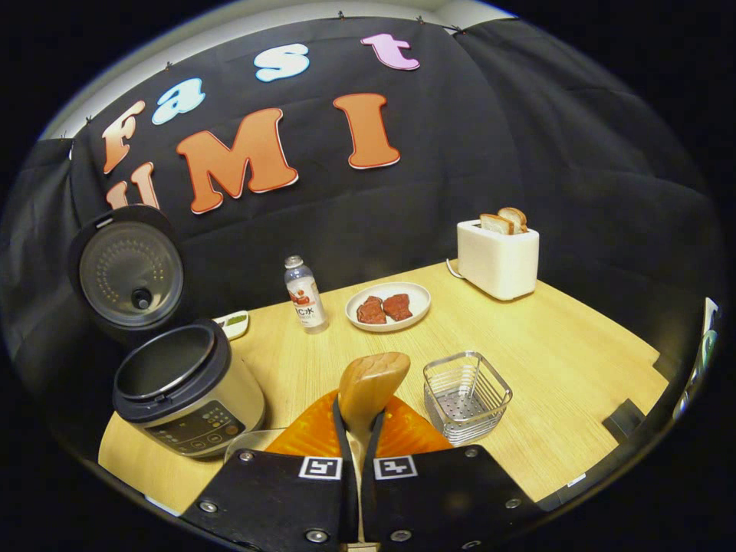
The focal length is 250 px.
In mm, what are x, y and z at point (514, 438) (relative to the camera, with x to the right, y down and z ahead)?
(177, 213, 186)

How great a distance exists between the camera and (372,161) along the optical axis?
0.673 metres

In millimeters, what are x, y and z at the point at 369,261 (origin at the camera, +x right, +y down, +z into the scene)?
(4, -52, 795)

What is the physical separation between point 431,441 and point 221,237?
80.0 cm

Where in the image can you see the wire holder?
(465,396)

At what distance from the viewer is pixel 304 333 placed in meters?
0.556

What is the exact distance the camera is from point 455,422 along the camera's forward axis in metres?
0.188

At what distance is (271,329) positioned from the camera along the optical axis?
61.0 centimetres

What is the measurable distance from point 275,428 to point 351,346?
240mm

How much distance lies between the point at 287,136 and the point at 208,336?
0.649 meters

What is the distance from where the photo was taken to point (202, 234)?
25.71 inches

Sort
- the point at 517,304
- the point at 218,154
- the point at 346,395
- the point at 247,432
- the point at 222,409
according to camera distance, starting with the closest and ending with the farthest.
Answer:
the point at 346,395
the point at 222,409
the point at 247,432
the point at 517,304
the point at 218,154

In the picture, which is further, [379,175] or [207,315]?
[207,315]

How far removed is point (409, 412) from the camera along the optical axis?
0.106 metres

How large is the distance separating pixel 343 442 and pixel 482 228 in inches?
21.07

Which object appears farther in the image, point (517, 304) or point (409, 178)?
point (409, 178)

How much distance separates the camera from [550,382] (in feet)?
0.807

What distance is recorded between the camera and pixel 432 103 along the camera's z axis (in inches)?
23.86
